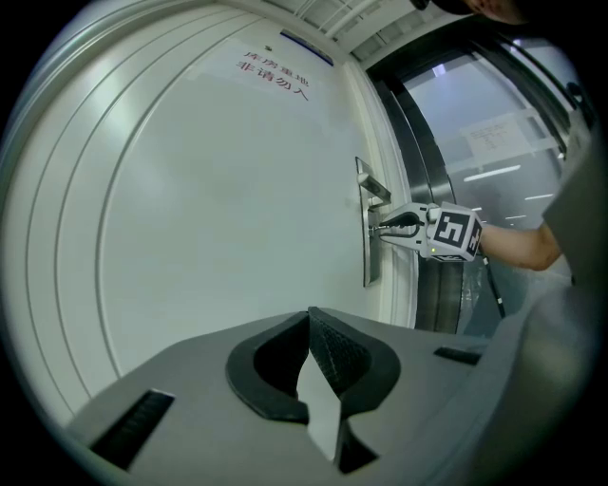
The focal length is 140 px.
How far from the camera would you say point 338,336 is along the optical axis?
0.235ft

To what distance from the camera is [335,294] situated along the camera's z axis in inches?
9.90

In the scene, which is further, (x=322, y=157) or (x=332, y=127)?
(x=332, y=127)

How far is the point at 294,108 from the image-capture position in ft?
0.792

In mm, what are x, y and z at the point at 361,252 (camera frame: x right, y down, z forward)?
(125, 28, 310)

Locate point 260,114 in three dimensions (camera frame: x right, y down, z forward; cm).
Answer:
(-7.9, -22.2, 19.5)

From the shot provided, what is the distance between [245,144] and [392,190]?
404 mm

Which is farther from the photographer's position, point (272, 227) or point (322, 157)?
point (322, 157)

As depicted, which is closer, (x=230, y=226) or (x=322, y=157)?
(x=230, y=226)

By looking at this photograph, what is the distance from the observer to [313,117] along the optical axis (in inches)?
10.69

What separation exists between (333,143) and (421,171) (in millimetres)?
566

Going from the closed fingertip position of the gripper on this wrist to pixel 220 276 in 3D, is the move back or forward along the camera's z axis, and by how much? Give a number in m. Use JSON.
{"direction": "forward", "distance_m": 0.040}

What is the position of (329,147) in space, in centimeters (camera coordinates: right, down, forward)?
(5.2, -21.1, 28.7)

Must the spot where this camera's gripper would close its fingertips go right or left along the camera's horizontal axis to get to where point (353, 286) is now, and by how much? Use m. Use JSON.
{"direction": "right", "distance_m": 0.092}

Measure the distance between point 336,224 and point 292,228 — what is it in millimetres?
100

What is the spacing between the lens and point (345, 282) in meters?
0.270

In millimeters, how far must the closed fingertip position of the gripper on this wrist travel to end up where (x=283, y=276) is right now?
96

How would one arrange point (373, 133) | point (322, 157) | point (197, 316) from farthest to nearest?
point (373, 133)
point (322, 157)
point (197, 316)

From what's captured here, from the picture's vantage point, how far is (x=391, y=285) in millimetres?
337

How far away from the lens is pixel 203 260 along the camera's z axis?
141 mm

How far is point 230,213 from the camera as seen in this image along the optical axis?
0.163 m

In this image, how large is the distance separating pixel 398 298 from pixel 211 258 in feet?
1.423

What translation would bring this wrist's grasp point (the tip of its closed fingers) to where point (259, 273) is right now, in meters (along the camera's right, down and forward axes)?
(-0.068, -0.010, 0.068)

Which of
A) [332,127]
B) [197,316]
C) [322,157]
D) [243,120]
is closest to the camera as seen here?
[197,316]

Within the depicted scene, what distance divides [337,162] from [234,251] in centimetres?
28.2

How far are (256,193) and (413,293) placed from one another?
0.507 meters

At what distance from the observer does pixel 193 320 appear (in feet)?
0.408
